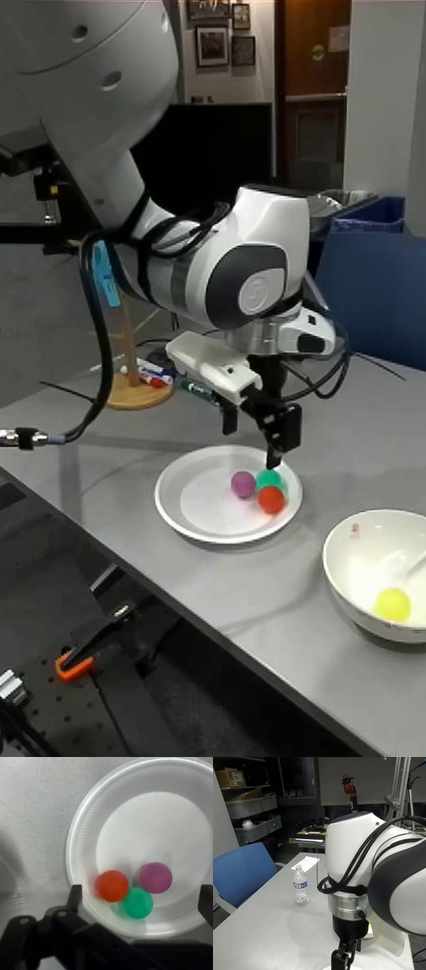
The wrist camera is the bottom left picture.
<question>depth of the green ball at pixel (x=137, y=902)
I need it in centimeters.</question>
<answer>In camera coordinates, the green ball at pixel (x=137, y=902) has a depth of 25.6 centimeters.</answer>
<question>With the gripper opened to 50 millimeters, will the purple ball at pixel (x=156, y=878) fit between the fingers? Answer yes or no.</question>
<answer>Yes</answer>
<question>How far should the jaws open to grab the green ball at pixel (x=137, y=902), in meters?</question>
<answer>Side to side, the width of the green ball at pixel (x=137, y=902) is about 0.035 meters.</answer>
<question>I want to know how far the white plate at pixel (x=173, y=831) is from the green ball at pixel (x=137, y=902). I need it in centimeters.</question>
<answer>The distance from the white plate at pixel (x=173, y=831) to the green ball at pixel (x=137, y=902) is 10.2 centimeters.</answer>
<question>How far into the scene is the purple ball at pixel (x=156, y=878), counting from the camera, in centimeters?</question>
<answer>The purple ball at pixel (x=156, y=878) lies at roughly 25.4 centimeters from the camera.</answer>
